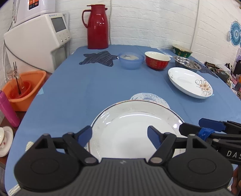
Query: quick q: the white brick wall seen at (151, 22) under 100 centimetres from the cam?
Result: yes
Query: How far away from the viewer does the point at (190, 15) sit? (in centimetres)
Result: Roughly 57.8 centimetres from the viewpoint.
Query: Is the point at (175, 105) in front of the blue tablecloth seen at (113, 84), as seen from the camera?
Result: yes
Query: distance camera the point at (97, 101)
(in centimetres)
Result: 27.3 centimetres, roughly.
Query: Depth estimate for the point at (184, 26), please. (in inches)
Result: Estimated at 25.5 inches.
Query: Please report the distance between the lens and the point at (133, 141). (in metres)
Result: It's roughly 0.183 metres from the lens.
